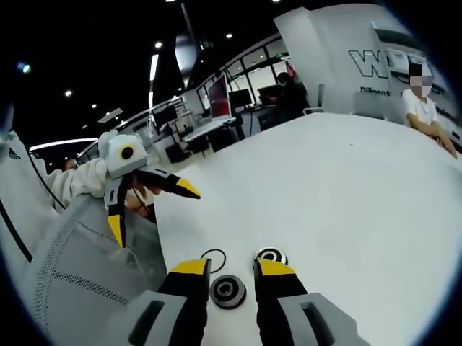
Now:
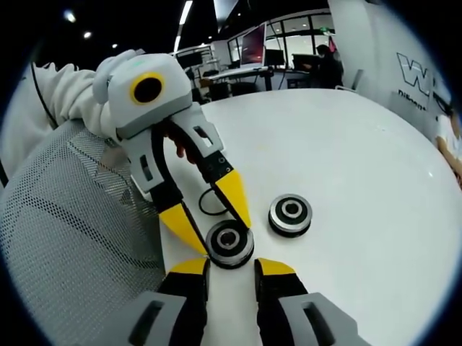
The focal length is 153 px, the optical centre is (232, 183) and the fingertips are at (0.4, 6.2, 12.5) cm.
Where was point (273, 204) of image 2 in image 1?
[255, 254]
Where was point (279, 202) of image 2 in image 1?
[259, 254]
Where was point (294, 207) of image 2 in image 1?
[270, 256]
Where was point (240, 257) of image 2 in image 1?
[235, 301]
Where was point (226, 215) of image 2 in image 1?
[221, 270]
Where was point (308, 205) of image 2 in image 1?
[282, 250]
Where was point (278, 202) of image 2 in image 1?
[258, 254]
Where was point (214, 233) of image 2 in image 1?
[214, 286]
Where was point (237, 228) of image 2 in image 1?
[231, 280]
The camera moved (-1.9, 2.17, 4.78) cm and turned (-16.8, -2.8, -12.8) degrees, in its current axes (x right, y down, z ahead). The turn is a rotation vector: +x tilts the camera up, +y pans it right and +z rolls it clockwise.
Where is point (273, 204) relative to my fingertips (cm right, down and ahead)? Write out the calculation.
Match in image 1: (255, 254)
Lens distortion: too large to triangulate
Depth ≈ 14.3 cm
Right of the camera ≈ 4.0 cm
Down from the camera ≈ 2.0 cm
From the fingertips = (right, down, depth) - fingertips = (4.0, 2.0, 14.3) - (0.4, 6.2, 12.5) = (3.6, -4.2, 1.8) cm
Between the fingers? no
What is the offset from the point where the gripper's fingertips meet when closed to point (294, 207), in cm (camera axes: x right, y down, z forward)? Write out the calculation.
Match in image 1: (270, 256)
Lens distortion: small
Without the rotation = (270, 256) rotated by (16.8, 2.8, 12.8) degrees = (263, 214)
Parallax in x = 263 - 294 = -31 px
Pixels from centre = 263 - 232 = 31 px
Depth = (focal length * move right - pixels from centre * move ahead) / parallax = (153 * (-1.9) - 31 * 4.78) / (-31) = (-290.7 - 148.18) / (-31) = -438.88 / (-31) = 14.2 cm
Right of the camera ≈ 6.1 cm
Down from the camera ≈ 2.4 cm
From the fingertips = (right, down, depth) - fingertips = (6.1, 2.4, 14.2) - (0.4, 6.2, 12.5) = (5.7, -3.8, 1.7) cm
Between the fingers? no
